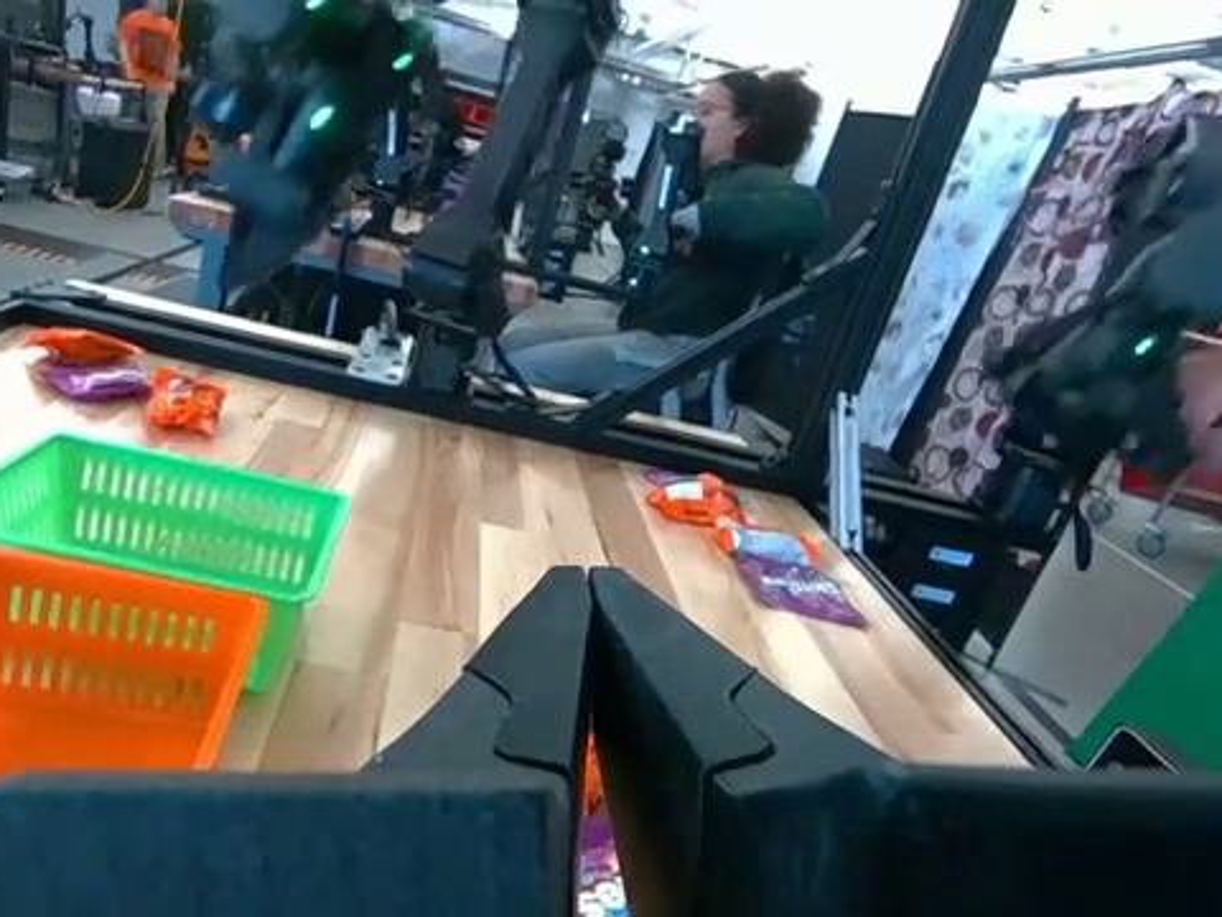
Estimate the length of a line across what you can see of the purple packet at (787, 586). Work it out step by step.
Physical size: about 8.1 cm
Edges: (741, 574), (849, 602)
Size in pixels = sqrt((849 - 741)^2 + (602 - 574)^2) = 112 px
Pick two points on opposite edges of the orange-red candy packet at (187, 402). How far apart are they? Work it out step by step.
Physical size: about 4.7 cm
Edges: (154, 395), (221, 411)
Size in pixels = sqrt((221 - 154)^2 + (411 - 395)^2) = 69 px
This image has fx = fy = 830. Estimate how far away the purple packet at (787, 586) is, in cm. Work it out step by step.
Depth = focal length * physical size / size in pixels = 830 * 8.1 / 112 = 60.0 cm
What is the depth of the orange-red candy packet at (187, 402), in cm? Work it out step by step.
Depth = focal length * physical size / size in pixels = 830 * 4.7 / 69 = 56.5 cm
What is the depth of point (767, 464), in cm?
80.2
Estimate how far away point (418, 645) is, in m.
0.420
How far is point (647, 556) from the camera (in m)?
0.592
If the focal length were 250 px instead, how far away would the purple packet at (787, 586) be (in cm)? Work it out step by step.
Depth = focal length * physical size / size in pixels = 250 * 8.1 / 112 = 18.1 cm
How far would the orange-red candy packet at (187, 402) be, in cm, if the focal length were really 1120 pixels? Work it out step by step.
Depth = focal length * physical size / size in pixels = 1120 * 4.7 / 69 = 76.3 cm
